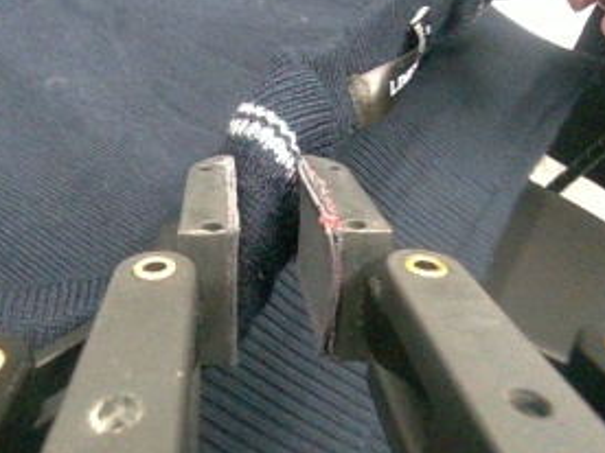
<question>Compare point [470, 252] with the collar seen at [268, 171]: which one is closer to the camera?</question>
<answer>Going with the collar seen at [268, 171].</answer>
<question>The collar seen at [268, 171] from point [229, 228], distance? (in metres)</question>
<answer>Roughly 0.035 metres.</answer>
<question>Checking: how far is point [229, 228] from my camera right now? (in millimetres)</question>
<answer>The camera is 84 millimetres from point [229, 228].</answer>
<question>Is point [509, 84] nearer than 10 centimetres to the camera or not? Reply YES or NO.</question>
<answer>NO</answer>
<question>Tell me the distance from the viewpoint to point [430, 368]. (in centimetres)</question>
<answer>Roughly 6.3 centimetres from the viewpoint.</answer>
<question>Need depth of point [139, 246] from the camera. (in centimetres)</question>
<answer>13.8 centimetres or so.</answer>
